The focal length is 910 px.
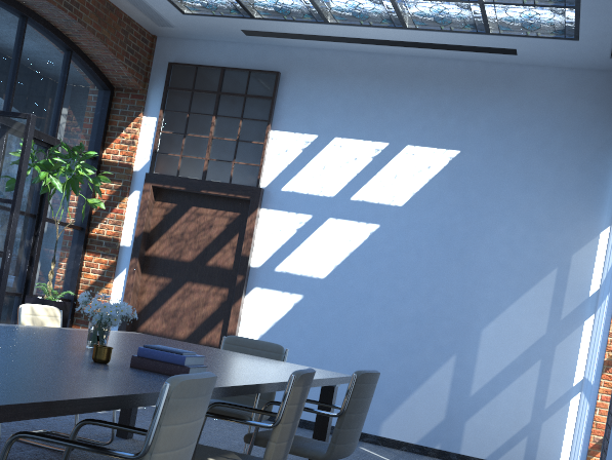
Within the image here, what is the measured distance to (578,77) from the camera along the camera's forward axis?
917cm

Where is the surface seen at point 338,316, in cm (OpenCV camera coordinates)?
(34, 91, 948)

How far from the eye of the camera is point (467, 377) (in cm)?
905

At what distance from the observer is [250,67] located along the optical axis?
10.1 metres

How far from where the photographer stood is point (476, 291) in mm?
9146

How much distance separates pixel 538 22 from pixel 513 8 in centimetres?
35

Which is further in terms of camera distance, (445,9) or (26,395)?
(445,9)

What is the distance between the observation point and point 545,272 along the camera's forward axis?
8.99 meters

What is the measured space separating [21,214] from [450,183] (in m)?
4.37

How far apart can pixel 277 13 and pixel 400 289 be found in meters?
2.99

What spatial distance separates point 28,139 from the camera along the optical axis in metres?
7.71

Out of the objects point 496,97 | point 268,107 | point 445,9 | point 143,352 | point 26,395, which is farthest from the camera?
point 268,107

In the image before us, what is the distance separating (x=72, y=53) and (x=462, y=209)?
4.39 m

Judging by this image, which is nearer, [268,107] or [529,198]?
[529,198]

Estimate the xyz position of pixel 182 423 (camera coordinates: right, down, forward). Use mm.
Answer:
(-424, 666, 3078)

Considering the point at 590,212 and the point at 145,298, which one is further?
the point at 145,298

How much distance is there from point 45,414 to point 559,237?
7.18m

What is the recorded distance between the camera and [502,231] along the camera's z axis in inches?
360

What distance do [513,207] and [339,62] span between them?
2.40 m

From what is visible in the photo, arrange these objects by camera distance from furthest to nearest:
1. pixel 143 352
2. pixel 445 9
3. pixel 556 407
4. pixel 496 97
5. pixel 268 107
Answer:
pixel 268 107
pixel 496 97
pixel 556 407
pixel 445 9
pixel 143 352

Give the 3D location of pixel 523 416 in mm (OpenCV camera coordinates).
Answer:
(2107, 1810, 8864)

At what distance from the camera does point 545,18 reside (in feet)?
26.4

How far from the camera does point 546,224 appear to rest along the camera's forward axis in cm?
905
